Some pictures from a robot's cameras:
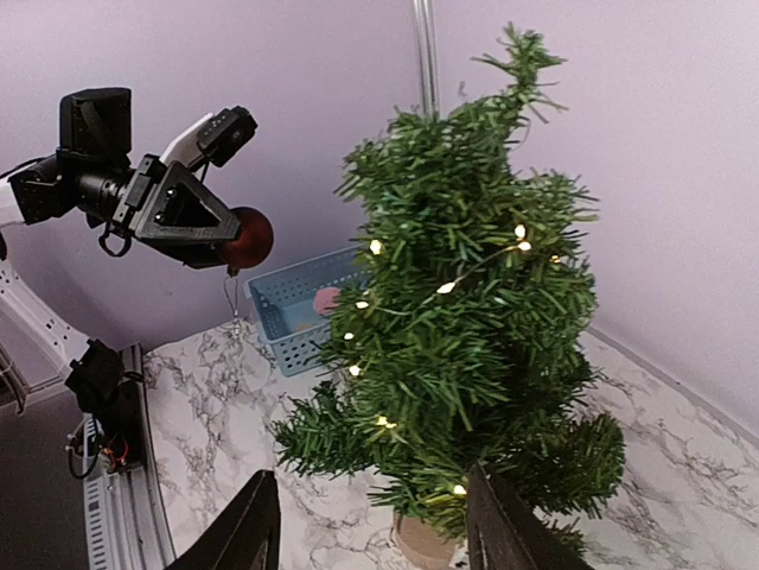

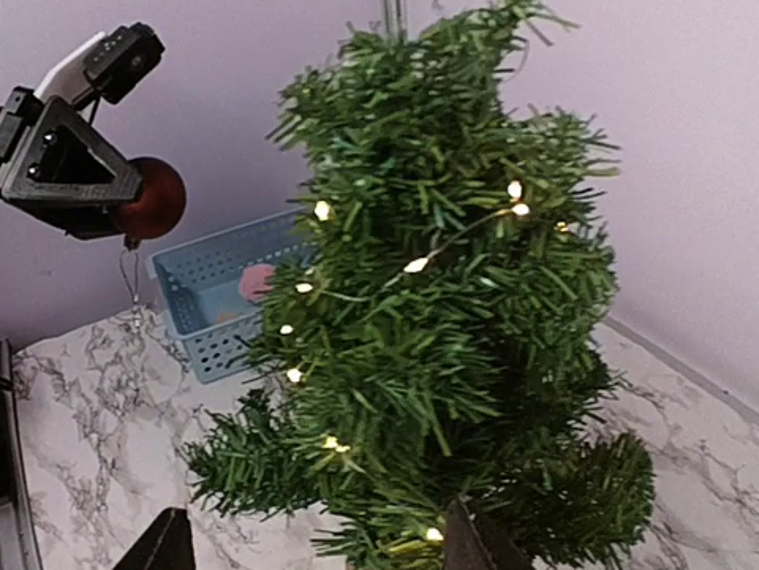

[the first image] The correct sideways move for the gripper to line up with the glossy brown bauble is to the left.
